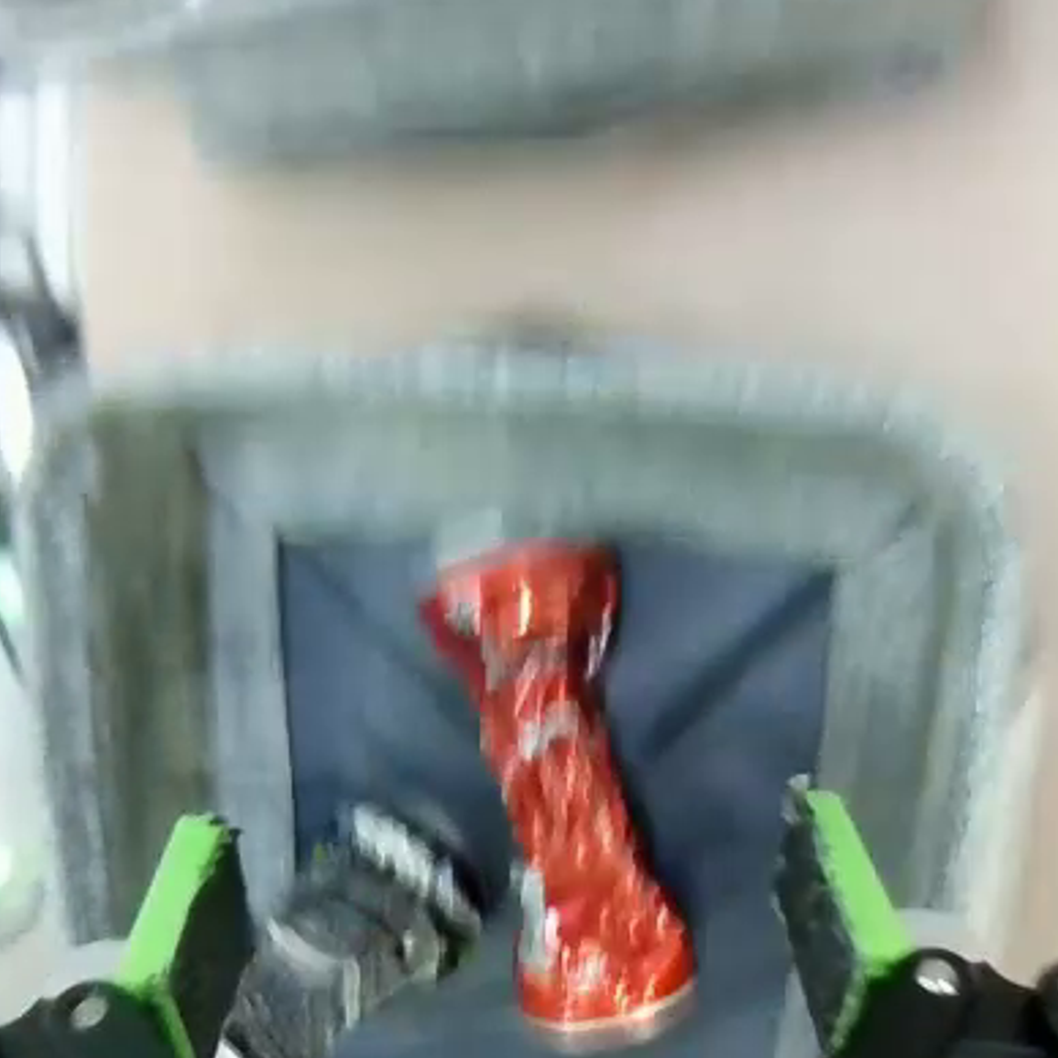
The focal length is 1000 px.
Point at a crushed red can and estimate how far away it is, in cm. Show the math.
Position in the image: (519, 614)
Edges: (510, 545), (609, 1043)
Apparent size = sqrt((609 - 510)^2 + (1043 - 545)^2) = 508 px
True size: about 13.3 cm
Depth = focal length * true size / apparent size = 1000 * 13.3 / 508 = 26.2 cm
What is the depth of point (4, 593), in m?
0.497
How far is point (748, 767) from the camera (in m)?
0.262
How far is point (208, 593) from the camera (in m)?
0.297
